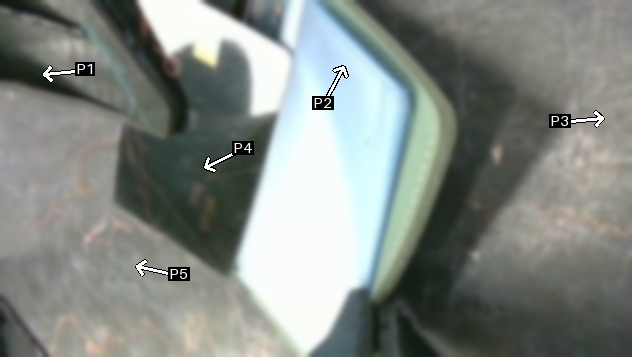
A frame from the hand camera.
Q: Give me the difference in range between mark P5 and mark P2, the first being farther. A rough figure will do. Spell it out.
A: One hundred twenty-nine millimetres
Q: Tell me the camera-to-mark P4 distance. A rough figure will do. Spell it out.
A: One hundred ninety-one millimetres
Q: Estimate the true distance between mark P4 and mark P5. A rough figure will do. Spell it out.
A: One hundred millimetres
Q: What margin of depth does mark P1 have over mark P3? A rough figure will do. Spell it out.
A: Eighty-seven millimetres
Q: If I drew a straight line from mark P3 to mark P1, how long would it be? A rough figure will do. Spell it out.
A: One hundred sixty-four millimetres
